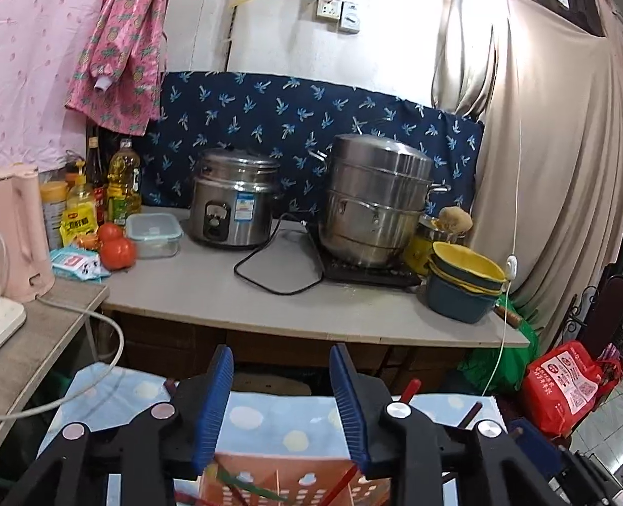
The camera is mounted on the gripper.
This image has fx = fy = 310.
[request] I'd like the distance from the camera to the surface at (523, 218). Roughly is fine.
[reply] About 989 mm from the camera.
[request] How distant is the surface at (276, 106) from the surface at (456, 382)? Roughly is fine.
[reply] My estimate is 1078 mm.
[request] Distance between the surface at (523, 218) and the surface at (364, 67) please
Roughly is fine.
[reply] I'd say 826 mm.
